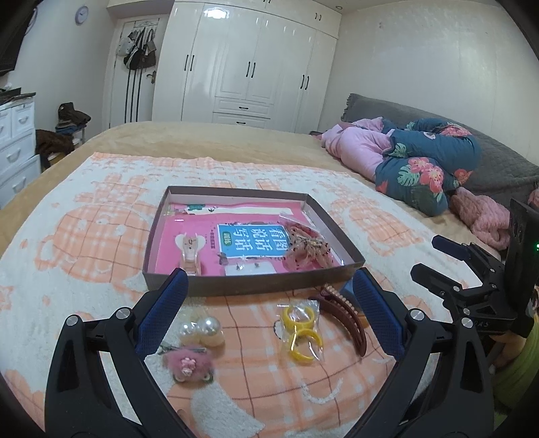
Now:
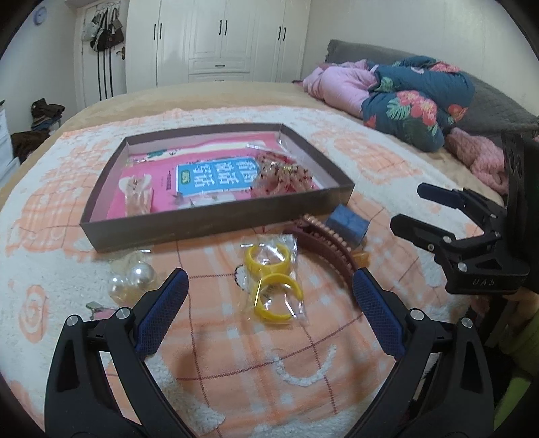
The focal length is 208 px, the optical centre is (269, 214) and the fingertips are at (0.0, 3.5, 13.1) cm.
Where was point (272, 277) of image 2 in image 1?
[302, 331]
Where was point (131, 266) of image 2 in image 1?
[202, 318]
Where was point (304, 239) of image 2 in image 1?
[324, 304]
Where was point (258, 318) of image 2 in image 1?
[291, 358]
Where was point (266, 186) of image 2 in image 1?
[295, 256]
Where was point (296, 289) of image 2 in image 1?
[318, 339]
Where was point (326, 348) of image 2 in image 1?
[336, 379]
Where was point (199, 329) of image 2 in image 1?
[249, 364]
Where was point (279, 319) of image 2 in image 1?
[306, 359]
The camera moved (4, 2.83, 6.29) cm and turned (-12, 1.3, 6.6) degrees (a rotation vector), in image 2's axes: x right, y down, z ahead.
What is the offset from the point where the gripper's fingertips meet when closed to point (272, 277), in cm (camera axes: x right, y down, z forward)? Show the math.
Same point in image 1: (302, 331)
Lens distortion: too large to triangulate
Depth ≈ 14.9 cm
Right of the camera ≈ 0.2 cm
Down from the camera ≈ 4.7 cm
From the fingertips = (right, down, depth) - fingertips = (0.2, 4.7, 14.9) - (0.0, 3.5, 13.1) = (0.2, 1.2, 1.8) cm
Between the fingers? maybe
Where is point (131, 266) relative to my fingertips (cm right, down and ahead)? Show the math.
Same point in image 1: (202, 318)
Lens distortion: too large to triangulate
Depth ≈ 11.9 cm
Right of the camera ≈ -9.6 cm
Down from the camera ≈ 3.6 cm
From the fingertips = (right, down, depth) - fingertips = (-9.6, 3.6, 11.9) - (0.0, 3.5, 13.1) = (-9.6, 0.1, -1.2) cm
Between the fingers? no
